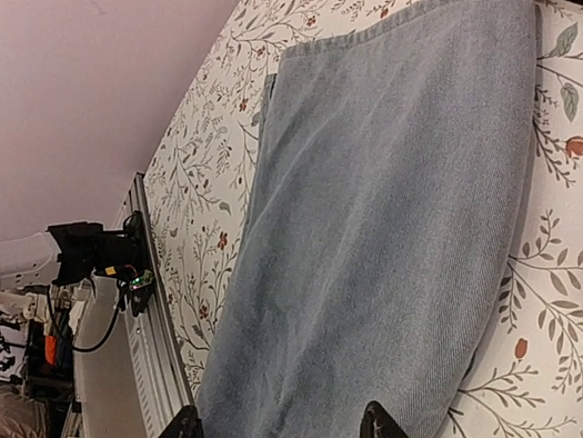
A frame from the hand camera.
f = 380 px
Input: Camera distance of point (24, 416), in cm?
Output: 195.4
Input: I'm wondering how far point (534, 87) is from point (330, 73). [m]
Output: 0.166
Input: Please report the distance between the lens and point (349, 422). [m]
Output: 0.191
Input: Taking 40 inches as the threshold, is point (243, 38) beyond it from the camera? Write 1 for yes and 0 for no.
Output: 0
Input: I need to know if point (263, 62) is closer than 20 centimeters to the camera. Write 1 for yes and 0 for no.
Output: 0
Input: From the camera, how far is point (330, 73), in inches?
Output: 11.5
